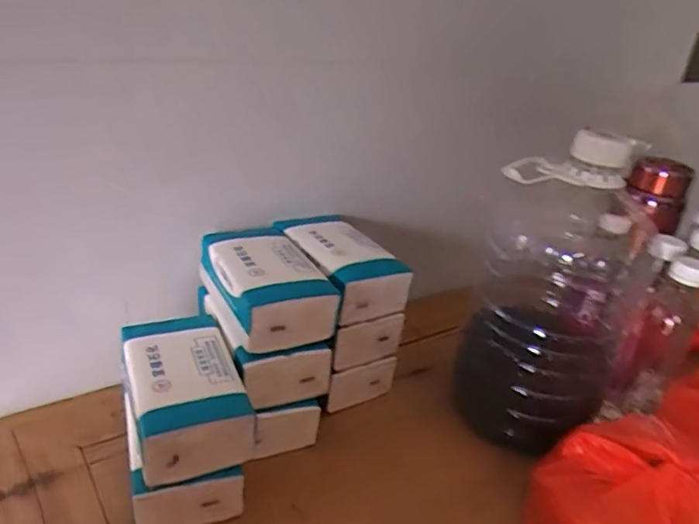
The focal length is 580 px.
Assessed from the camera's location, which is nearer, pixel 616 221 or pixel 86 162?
pixel 86 162

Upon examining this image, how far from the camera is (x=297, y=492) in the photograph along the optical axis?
56.3 centimetres

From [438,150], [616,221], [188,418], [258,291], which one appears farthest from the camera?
[438,150]

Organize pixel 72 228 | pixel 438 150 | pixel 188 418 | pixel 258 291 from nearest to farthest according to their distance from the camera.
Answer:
pixel 188 418 < pixel 258 291 < pixel 72 228 < pixel 438 150

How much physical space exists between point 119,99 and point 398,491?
1.422 ft

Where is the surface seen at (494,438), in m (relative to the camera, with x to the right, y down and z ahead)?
(0.161, 0.196, 0.647)

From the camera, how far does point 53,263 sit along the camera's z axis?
0.613 m

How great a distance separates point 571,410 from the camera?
2.044 feet

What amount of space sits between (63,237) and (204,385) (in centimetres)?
23.3

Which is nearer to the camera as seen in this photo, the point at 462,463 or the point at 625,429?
the point at 625,429

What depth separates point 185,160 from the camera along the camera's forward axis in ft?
1.743

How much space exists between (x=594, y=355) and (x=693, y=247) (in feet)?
0.692

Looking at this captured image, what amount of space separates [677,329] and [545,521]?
25.9cm

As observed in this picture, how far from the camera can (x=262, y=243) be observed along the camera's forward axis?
0.626 meters

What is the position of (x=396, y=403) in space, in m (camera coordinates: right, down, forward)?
(0.055, 0.166, 0.681)

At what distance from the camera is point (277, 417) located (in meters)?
0.570

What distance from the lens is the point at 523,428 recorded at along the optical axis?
2.106 feet

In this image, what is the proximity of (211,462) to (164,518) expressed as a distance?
0.062m

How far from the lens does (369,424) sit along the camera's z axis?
652 millimetres

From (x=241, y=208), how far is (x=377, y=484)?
320 millimetres

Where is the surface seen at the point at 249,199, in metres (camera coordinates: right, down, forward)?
(-0.106, -0.066, 0.619)

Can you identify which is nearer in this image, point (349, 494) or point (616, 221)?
point (349, 494)

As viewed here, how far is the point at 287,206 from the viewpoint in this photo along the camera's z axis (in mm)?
672
